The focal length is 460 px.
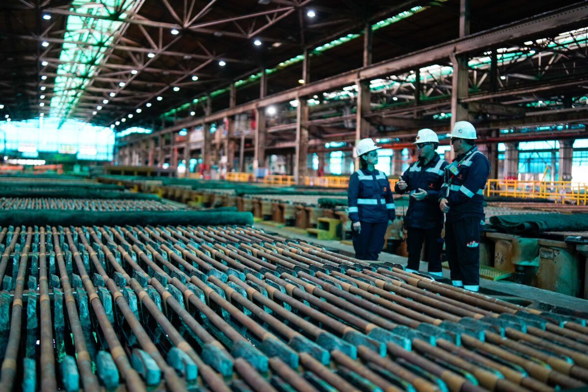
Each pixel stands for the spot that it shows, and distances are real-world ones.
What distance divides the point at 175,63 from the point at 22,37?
8.50 meters

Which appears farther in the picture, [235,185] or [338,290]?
[235,185]

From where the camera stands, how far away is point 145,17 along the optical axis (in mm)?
19406

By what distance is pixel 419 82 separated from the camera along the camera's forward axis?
60.3 feet

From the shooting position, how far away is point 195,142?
36.0m

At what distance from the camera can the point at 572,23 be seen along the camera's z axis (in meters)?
10.8

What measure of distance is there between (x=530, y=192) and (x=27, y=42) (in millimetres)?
24269

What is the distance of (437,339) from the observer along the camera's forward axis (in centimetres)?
164

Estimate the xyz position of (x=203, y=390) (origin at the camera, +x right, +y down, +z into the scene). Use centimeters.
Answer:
(-26, 55, 129)

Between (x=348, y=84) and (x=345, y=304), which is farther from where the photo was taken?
(x=348, y=84)

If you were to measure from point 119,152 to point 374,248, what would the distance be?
63.1 m

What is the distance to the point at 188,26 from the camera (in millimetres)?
18562

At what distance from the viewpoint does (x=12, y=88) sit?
32531mm

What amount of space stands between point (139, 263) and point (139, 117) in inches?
1828

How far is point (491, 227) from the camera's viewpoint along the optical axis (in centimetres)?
520

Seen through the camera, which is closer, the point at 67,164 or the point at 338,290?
the point at 338,290

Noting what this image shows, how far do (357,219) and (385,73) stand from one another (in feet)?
43.4

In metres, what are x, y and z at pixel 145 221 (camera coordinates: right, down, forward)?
(-1.58, 0.27, 4.88)

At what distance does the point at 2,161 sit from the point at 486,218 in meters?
52.2

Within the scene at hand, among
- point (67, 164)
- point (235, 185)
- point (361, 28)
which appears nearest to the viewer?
point (235, 185)

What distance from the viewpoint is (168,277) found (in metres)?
2.43

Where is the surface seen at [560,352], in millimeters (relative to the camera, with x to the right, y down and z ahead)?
(914, 534, 1571)

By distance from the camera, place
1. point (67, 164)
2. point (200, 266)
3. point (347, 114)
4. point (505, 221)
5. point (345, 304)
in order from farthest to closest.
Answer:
point (67, 164), point (347, 114), point (505, 221), point (200, 266), point (345, 304)
